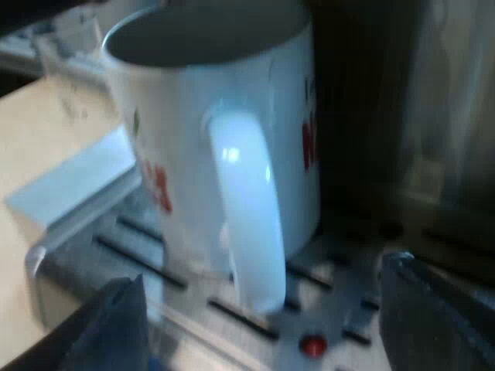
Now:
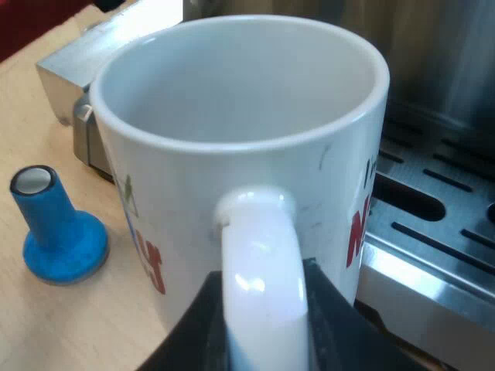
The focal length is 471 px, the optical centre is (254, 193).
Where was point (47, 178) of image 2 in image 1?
out of view
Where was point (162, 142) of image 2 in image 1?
moved
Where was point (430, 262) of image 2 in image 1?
out of view
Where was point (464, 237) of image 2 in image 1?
out of view
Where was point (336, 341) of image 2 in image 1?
on the gripper
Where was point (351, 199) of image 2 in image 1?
moved
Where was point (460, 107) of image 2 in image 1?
out of view
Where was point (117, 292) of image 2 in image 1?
out of view
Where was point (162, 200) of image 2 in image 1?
moved
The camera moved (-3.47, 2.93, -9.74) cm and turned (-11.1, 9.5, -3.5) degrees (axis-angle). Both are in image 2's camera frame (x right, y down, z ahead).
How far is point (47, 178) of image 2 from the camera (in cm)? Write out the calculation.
In image 1: out of view, so can't triangulate
Estimated depth ≈ 25.6 cm
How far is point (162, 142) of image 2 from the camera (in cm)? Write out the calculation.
In image 1: it moved, so can't triangulate
Estimated depth ≈ 10.4 cm
